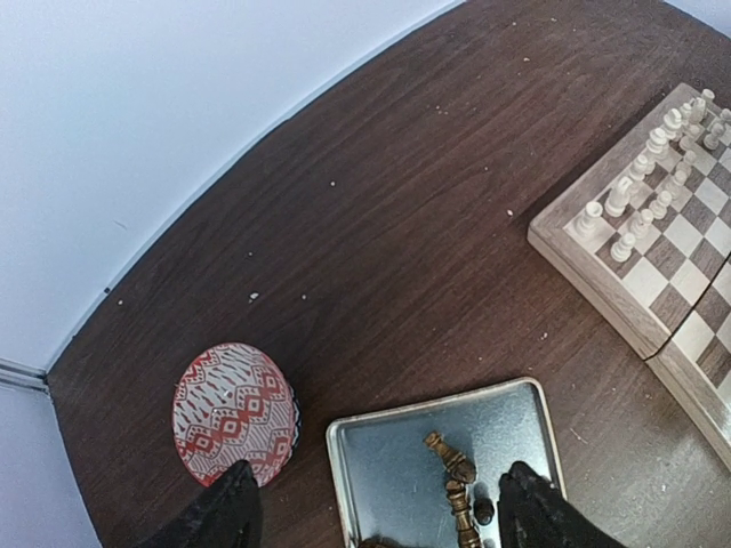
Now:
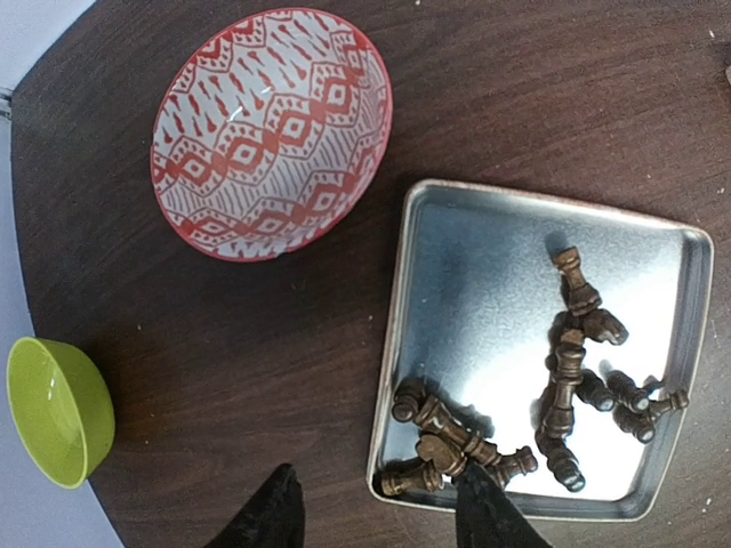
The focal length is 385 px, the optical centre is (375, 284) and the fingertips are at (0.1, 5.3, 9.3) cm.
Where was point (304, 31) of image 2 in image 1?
[238, 353]
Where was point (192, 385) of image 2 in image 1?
out of view
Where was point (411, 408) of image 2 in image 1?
out of view
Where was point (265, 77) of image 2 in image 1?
[227, 378]
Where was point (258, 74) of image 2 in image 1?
[223, 378]
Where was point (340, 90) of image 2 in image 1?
[272, 379]
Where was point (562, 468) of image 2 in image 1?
out of view
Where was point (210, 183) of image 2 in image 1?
[214, 449]
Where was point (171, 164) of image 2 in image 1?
[188, 444]
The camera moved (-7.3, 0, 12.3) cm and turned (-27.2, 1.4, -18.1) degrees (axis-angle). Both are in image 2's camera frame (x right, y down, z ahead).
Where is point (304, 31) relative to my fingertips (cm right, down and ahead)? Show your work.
Match in image 1: (238, 353)
Lens distortion: too large to triangulate
Depth ≈ 14.9 cm
Right of the camera ≈ -3.3 cm
Down from the camera ≈ -11.7 cm
Offset = (right, down, depth) - fingertips = (-3.3, -11.7, 14.9) - (0.1, 5.3, 9.3) = (-3.4, -17.0, 5.6) cm
If I closed now, would that point be between the fingertips? no
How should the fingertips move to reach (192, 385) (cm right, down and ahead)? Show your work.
Match in image 1: out of view, so can't triangulate
Depth ≈ 22.0 cm
Right of the camera ≈ -11.6 cm
Down from the camera ≈ 6.4 cm
Offset = (right, down, depth) - fingertips = (-11.6, 6.4, 22.0) - (0.1, 5.3, 9.3) = (-11.7, 1.1, 12.7) cm
If I closed now, would that point be between the fingertips? no
